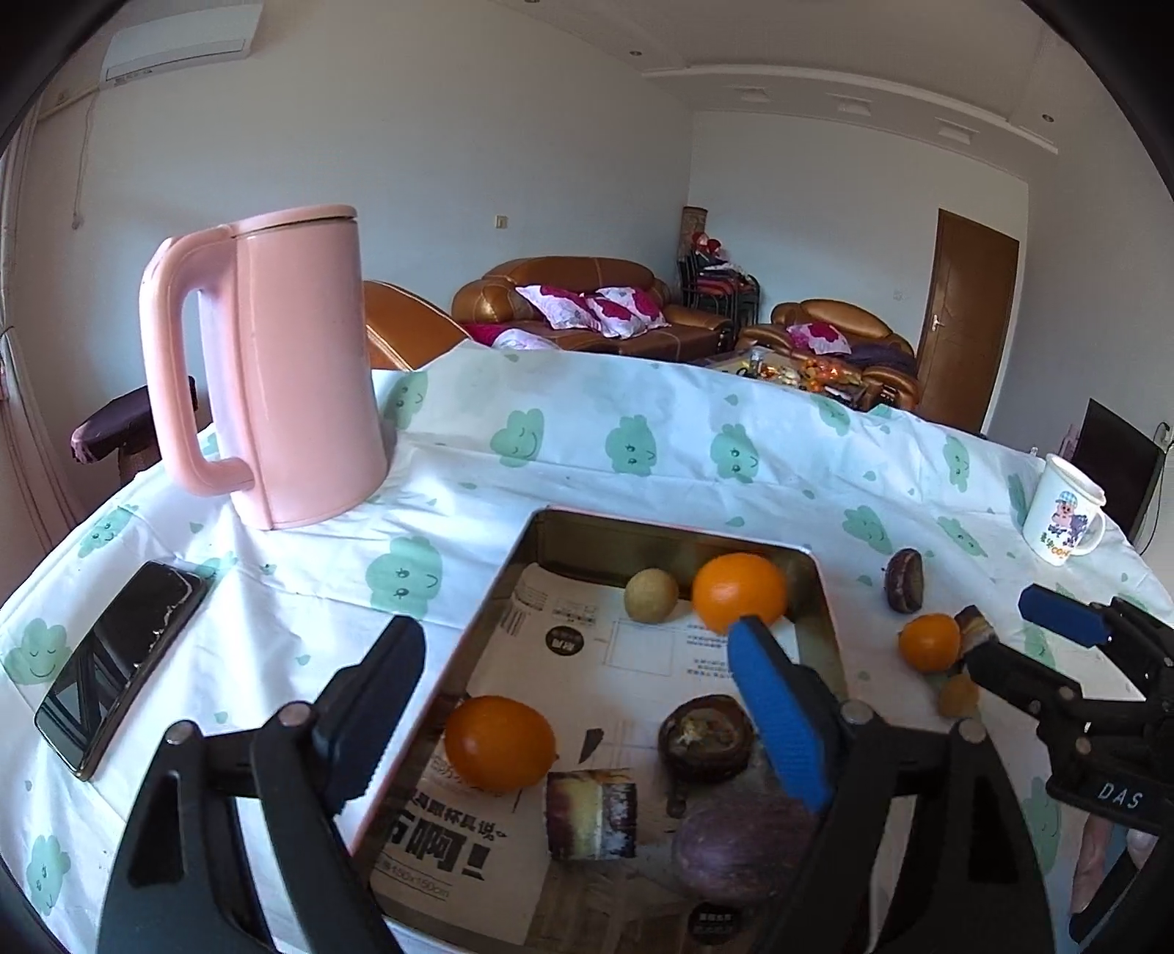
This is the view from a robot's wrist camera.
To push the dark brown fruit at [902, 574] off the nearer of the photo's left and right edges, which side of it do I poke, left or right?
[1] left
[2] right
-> 1
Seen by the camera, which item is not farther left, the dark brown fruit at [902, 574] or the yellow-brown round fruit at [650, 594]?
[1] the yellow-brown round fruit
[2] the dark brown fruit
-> 2
